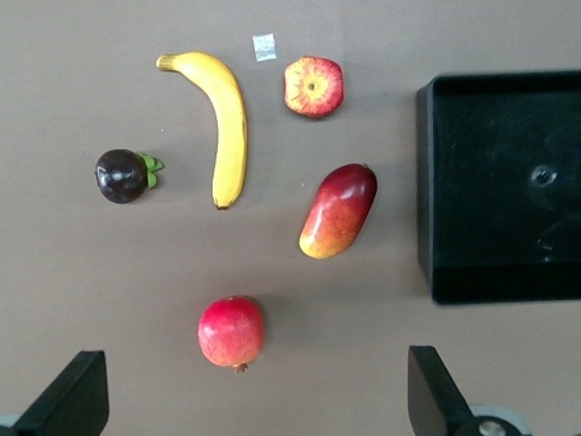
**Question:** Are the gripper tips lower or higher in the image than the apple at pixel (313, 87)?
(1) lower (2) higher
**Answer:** 1

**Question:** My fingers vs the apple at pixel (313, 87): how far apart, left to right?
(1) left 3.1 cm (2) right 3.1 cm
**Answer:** 2

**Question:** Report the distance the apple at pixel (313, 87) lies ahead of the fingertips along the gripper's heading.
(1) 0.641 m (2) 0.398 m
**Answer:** 2

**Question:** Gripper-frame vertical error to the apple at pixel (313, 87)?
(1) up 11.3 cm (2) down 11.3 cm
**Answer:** 1

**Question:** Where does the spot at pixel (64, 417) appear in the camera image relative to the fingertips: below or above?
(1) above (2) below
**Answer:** 2

